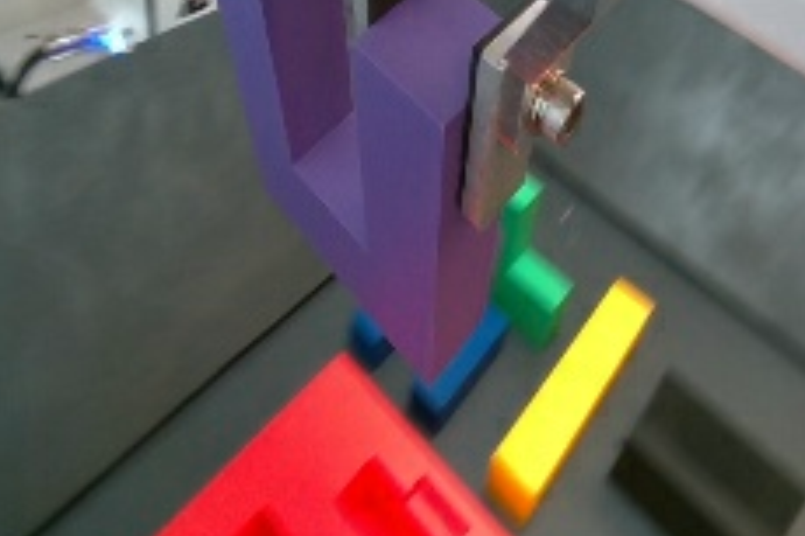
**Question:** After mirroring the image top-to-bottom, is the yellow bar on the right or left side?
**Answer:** Right

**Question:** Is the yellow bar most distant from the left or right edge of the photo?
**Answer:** Left

